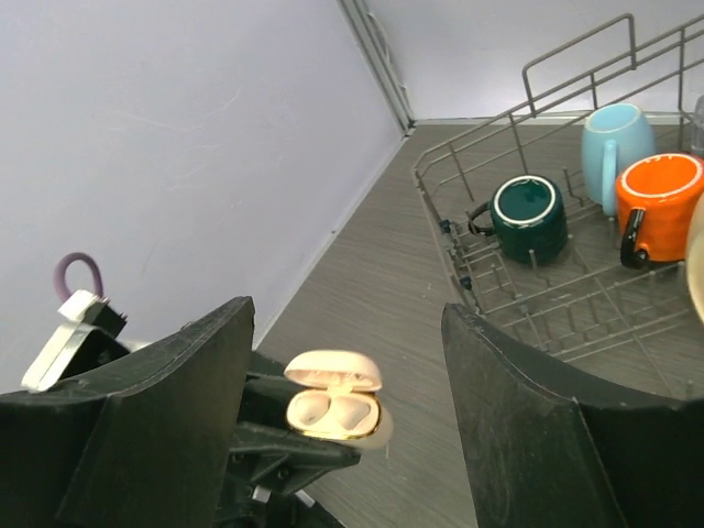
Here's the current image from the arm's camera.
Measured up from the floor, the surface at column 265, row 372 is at 33.4 centimeters.
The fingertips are 40.2 centimeters off the floor.
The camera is 51.1 centimeters above the floor.
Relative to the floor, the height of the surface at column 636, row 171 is 12.0 centimeters.
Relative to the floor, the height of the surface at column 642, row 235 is 8.6 centimeters.
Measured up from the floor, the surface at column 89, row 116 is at 40.9 centimeters.
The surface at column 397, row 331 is 0.0 centimeters above the floor.
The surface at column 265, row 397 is 32.7 centimeters above the floor.
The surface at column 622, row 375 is 0.0 centimeters above the floor.
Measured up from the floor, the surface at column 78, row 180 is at 36.5 centimeters.
